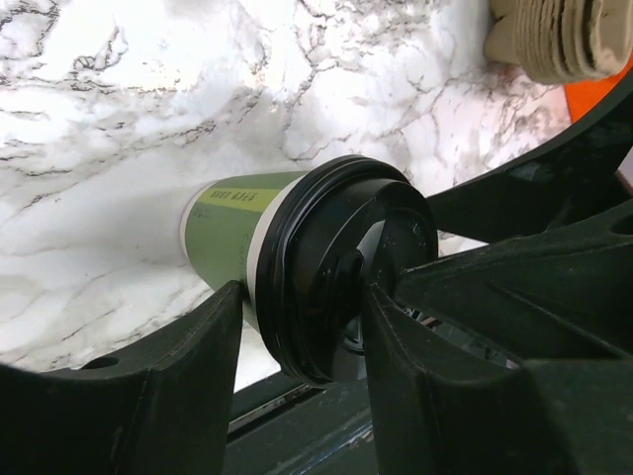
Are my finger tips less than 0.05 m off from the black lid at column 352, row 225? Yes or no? yes
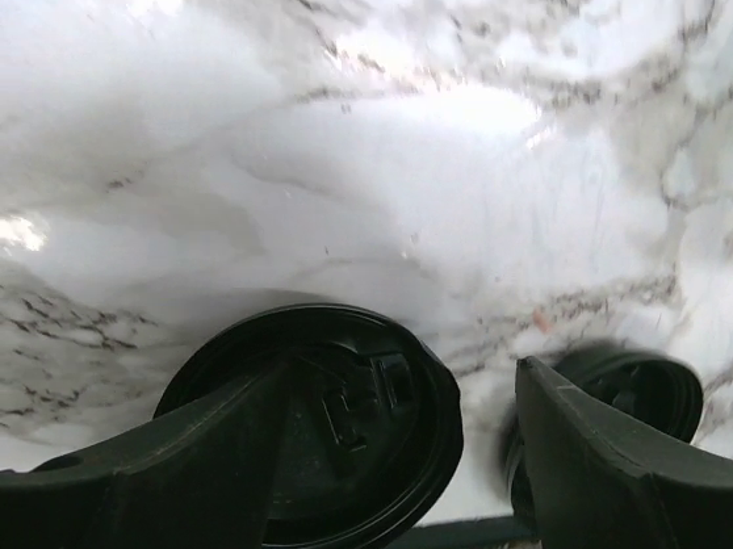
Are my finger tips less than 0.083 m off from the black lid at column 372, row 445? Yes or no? yes
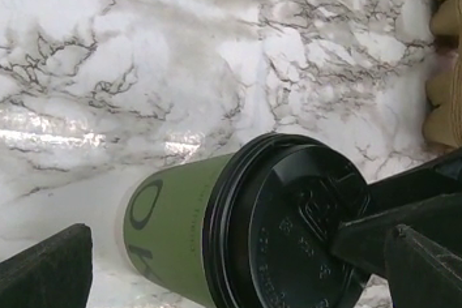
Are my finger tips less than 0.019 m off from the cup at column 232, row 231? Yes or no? no
